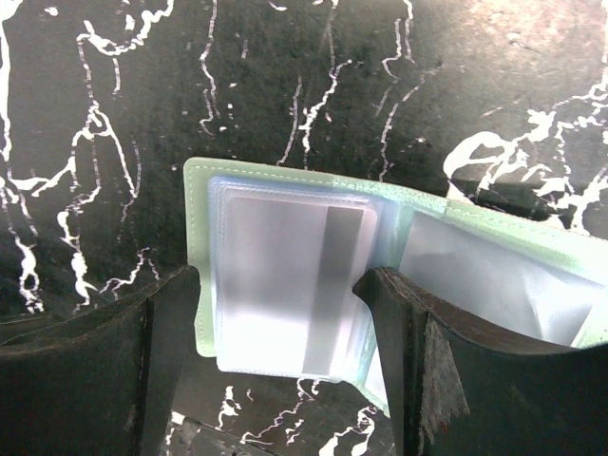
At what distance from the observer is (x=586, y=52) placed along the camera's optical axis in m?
0.11

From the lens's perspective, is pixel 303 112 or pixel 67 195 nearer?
pixel 303 112

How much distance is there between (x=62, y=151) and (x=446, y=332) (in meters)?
0.17

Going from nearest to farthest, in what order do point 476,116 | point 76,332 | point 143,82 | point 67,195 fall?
1. point 76,332
2. point 476,116
3. point 143,82
4. point 67,195

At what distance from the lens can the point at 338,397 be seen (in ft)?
0.64

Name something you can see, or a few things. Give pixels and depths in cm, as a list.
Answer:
- whitish credit card (275, 285): 15.6 cm
- card holder (202, 249): 16.5 cm

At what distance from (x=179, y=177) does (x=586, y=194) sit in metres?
0.15

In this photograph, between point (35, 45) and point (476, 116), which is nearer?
point (476, 116)

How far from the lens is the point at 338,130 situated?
133 millimetres

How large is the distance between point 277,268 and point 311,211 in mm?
29

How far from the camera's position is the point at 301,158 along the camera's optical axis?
141mm

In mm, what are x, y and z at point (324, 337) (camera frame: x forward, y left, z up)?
(167, -9, -47)

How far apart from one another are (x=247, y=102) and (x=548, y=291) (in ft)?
0.40

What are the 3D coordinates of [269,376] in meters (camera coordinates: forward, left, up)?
(0.199, 0.019, -0.078)

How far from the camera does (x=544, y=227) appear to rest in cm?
12.8

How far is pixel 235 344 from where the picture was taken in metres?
0.17

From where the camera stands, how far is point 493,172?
12.7 centimetres

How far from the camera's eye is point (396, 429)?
0.374 feet
